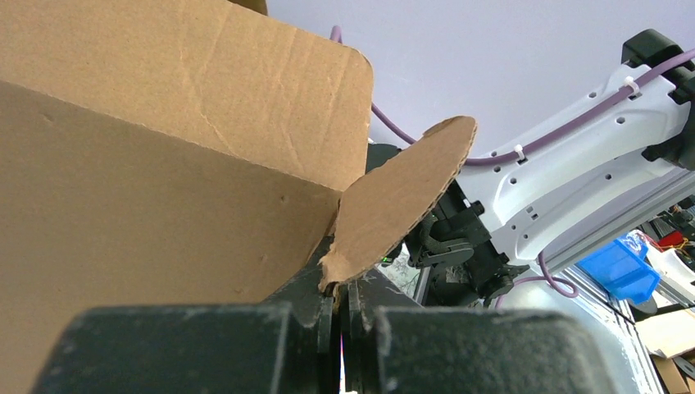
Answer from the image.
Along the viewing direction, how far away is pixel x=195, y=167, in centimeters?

11.7

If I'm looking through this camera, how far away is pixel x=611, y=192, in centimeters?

37.5

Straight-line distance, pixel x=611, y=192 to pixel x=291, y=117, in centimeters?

39.0

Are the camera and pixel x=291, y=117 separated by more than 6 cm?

Yes.

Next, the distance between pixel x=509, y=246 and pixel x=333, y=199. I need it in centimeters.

38.1

